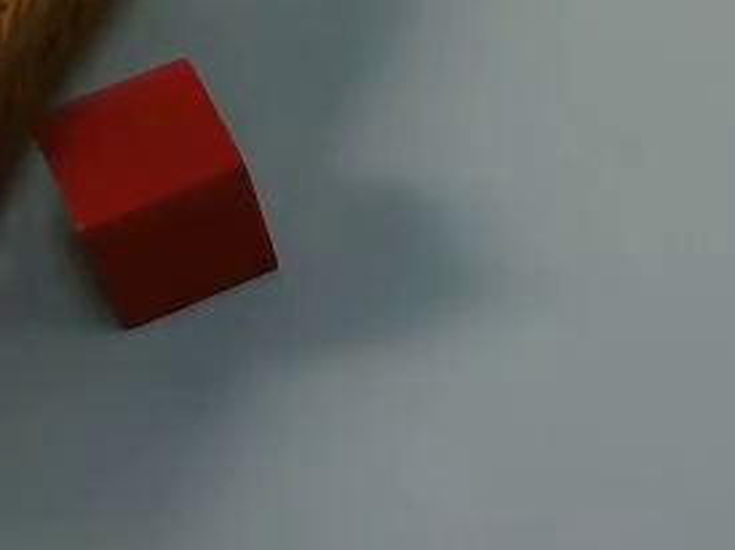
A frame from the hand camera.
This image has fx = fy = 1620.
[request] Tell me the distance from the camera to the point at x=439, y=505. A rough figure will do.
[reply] It's roughly 17 inches from the lens.
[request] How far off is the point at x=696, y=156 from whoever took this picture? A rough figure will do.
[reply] Around 20 inches.
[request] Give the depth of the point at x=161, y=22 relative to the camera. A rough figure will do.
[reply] Approximately 22 inches.
